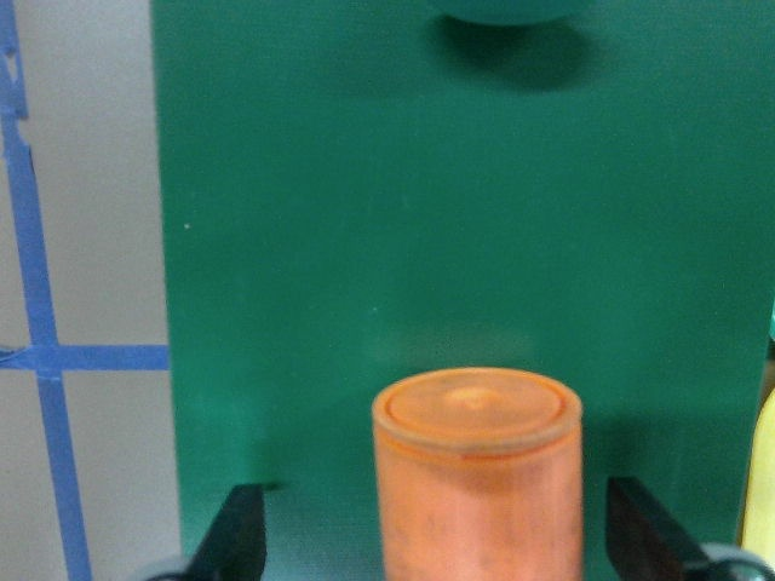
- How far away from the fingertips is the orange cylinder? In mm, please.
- It measures 43 millimeters.
